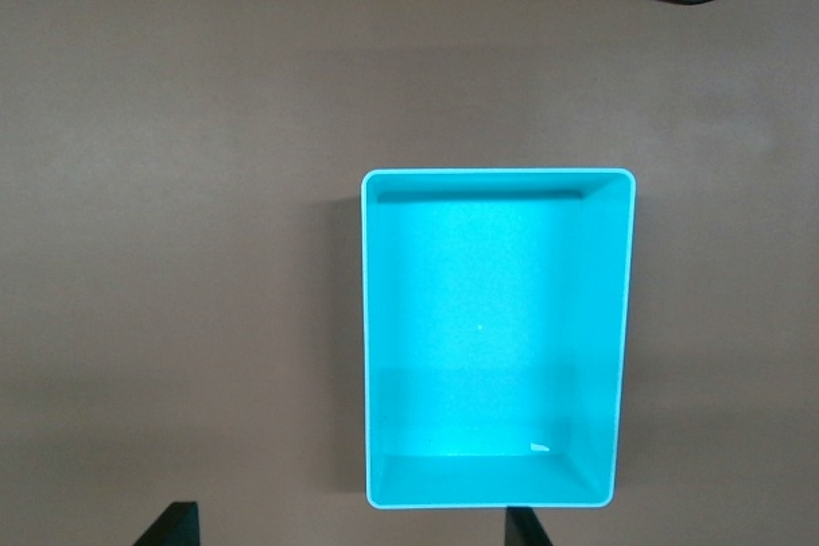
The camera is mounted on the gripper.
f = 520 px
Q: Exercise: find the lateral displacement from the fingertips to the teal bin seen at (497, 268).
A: Right 12.8 centimeters
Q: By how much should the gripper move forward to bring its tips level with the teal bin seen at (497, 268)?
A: 40.4 centimeters
